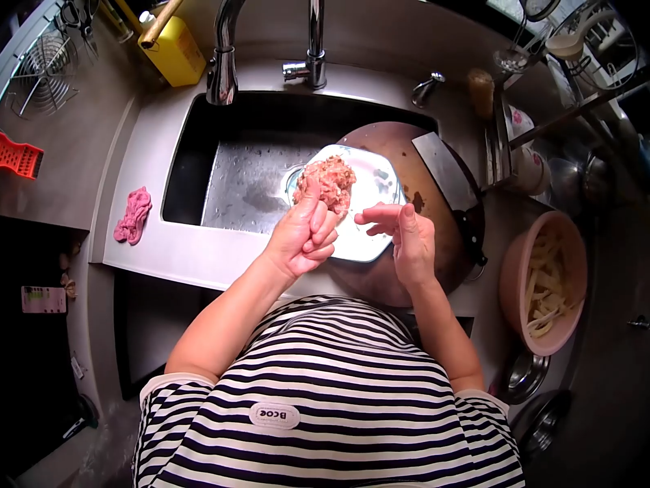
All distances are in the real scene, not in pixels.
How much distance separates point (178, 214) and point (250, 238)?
35.4 cm

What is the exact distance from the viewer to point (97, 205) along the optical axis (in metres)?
0.416

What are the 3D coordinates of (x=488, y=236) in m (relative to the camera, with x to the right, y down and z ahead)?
(0.390, -0.022, 0.505)

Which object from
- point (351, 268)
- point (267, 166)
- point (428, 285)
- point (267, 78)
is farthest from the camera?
point (267, 166)

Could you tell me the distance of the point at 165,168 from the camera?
0.481 meters

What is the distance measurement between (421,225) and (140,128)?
69.7cm

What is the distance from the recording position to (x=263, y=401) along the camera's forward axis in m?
0.173

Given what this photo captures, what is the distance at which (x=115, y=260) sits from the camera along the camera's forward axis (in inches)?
18.09

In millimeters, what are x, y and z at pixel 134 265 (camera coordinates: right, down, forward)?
(-452, 45, 467)

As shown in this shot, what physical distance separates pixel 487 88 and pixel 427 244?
1.397 ft

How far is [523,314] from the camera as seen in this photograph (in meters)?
0.373

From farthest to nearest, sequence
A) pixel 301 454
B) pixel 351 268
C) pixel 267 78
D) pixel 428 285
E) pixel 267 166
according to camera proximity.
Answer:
pixel 267 166
pixel 267 78
pixel 351 268
pixel 428 285
pixel 301 454

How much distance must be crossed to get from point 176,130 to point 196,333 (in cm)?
49.2

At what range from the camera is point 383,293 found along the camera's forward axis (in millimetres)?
441

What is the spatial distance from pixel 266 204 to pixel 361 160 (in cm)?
36.2

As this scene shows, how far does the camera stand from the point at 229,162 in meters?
0.703

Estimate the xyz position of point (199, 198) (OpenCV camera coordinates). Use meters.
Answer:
(-0.375, -0.141, 0.679)

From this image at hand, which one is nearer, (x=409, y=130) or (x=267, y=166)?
(x=409, y=130)

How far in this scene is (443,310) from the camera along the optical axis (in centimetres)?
29.1

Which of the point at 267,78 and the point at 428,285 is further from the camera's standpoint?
the point at 267,78

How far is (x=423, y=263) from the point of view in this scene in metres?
0.264

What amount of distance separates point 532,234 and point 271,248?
491 mm
